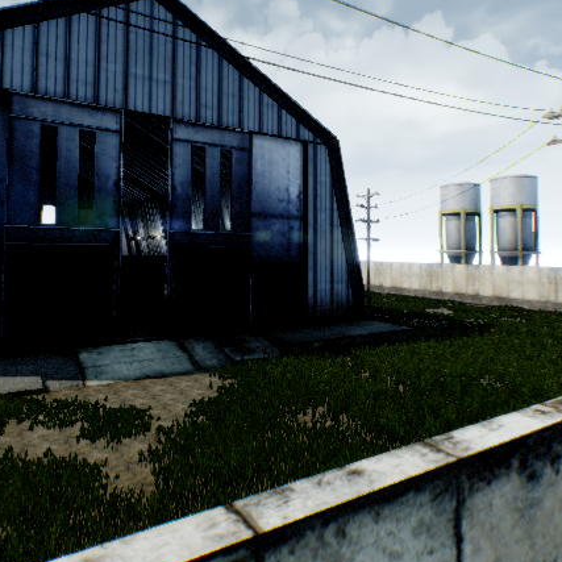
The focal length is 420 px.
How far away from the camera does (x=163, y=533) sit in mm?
1599

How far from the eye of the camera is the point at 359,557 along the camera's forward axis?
198cm

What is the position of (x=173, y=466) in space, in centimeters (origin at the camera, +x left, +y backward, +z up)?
(228, -895, -375)

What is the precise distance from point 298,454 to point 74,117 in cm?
1547

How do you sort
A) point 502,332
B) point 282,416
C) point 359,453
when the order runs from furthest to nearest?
point 502,332, point 282,416, point 359,453

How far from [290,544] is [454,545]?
3.47 ft

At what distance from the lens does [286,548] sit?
1736 millimetres

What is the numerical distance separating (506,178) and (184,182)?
37979 mm

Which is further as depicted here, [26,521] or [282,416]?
[282,416]

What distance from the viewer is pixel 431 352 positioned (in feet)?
66.9

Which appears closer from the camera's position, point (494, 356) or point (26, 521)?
point (26, 521)

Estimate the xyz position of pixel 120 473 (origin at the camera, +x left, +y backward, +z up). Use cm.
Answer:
(354, -930, -411)

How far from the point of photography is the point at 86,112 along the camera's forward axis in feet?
54.5

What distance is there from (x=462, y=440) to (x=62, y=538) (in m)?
6.74

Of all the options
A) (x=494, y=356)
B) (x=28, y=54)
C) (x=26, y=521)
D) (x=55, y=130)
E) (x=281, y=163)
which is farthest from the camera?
(x=55, y=130)

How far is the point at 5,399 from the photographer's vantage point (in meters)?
12.4

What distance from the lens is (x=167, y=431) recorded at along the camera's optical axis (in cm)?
1110

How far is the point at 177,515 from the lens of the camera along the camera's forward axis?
7.54 m

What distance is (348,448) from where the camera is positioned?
10.7 m

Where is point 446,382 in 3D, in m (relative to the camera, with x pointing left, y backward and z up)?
(-5.71, -16.44, -3.43)

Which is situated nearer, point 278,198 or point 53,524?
point 53,524

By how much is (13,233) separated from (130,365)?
704 cm

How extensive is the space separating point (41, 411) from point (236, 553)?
501 inches
